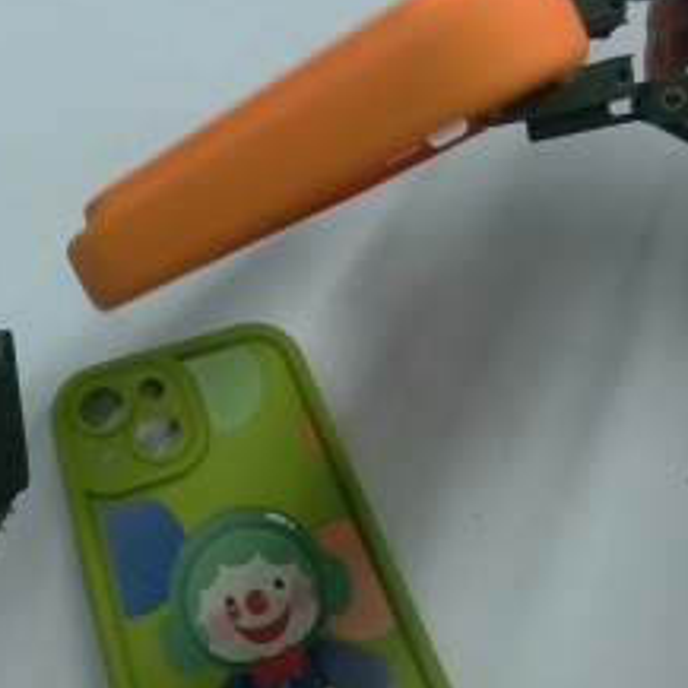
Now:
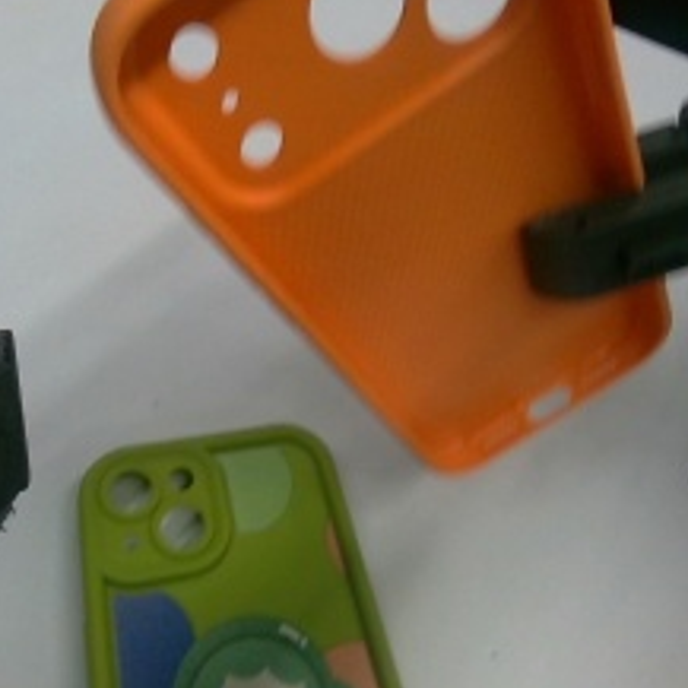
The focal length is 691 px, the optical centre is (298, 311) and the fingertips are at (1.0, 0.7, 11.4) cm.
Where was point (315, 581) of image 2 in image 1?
[296, 468]
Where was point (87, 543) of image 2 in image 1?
[66, 462]
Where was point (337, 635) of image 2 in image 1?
[323, 514]
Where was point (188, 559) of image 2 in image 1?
[169, 463]
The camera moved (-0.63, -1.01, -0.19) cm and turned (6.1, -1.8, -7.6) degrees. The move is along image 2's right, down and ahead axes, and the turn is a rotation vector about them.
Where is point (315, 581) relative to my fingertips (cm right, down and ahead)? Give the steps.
Same point in image 1: (296, 468)
Lens distortion: small
Corrected for the turn = (296, 468) rotated by (-6.1, 1.8, 7.6) degrees = (292, 547)
Parallax in y = 547 - 581 = -34 px
Pixels from centre = 547 - 311 = 236 px
Depth = (focal length * move down - pixels from centre * move ahead) / parallax = (691 * (-1.01) - 236 * (-0.19)) / (-34) = (-697.91 - (-44.84)) / (-34) = -653.07 / (-34) = 19.2 cm
Right of the camera = (x - centre x) * depth / focal length = (315 - 298) * 19.2 / 691 = 0.5 cm
Down from the camera = (y - centre y) * depth / focal length = (581 - 311) * 19.2 / 691 = 7.5 cm
From the fingertips = (right, down, depth) - fingertips = (0.5, 7.5, 19.2) - (1.0, 0.7, 11.4) = (-0.5, 6.8, 7.8) cm
If I closed now, would that point be between the fingertips? no
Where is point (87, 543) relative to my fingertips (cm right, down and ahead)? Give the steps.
Same point in image 1: (66, 462)
Lens distortion: small
Corrected for the turn = (66, 462) rotated by (-6.1, 1.8, 7.6) degrees = (61, 507)
Parallax in y = 507 - 543 = -36 px
Pixels from centre = 507 - 311 = 196 px
Depth = (focal length * move down - pixels from centre * move ahead) / parallax = (691 * (-1.01) - 196 * (-0.19)) / (-36) = (-697.91 - (-37.24)) / (-36) = -660.67 / (-36) = 18.4 cm
Right of the camera = (x - centre x) * depth / focal length = (87 - 298) * 18.4 / 691 = -5.6 cm
Down from the camera = (y - centre y) * depth / focal length = (543 - 311) * 18.4 / 691 = 6.2 cm
From the fingertips = (right, down, depth) - fingertips = (-5.6, 6.2, 18.4) - (1.0, 0.7, 11.4) = (-6.6, 5.5, 7.0) cm
If I closed now, would that point be between the fingertips? no
